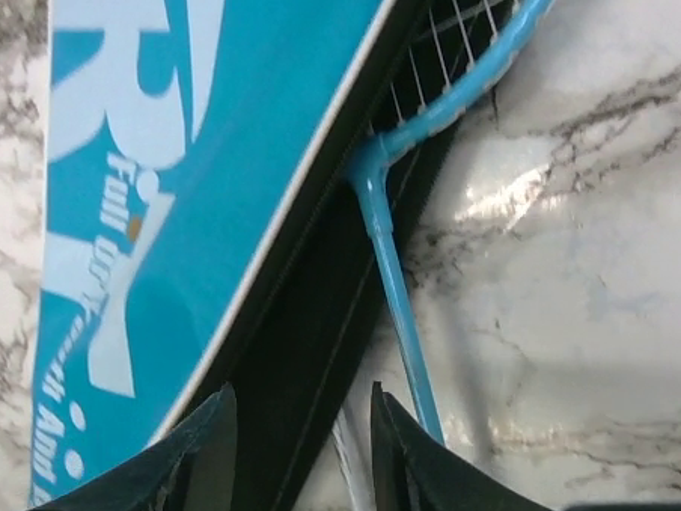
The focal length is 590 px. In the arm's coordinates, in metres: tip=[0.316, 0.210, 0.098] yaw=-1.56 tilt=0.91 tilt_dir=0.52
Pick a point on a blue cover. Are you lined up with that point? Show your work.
Blue cover: at (196, 91)
Going straight down, the gripper lands at: (406, 368)
Offset right in the image ≈ -0.078 m
Offset up in the image ≈ 0.101 m
Image right, in the arm's axes = (cos(yaw), sin(yaw)) = (cos(-1.56), sin(-1.56)) = (0.011, -1.000)
Image up, in the arm's axes = (-sin(yaw), cos(yaw)) = (1.000, 0.011)
Move = offset right · image right + offset up · image up = -0.078 · (0.011, -1.000) + 0.101 · (1.000, 0.011) = (0.100, 0.079) m
New position = tip + move = (0.316, 0.210) + (0.100, 0.079) = (0.416, 0.289) m
Distance to move = √(0.100² + 0.079²) = 0.127 m
Lined up (within 0.02 m)? 0.127 ≥ 0.02, so no
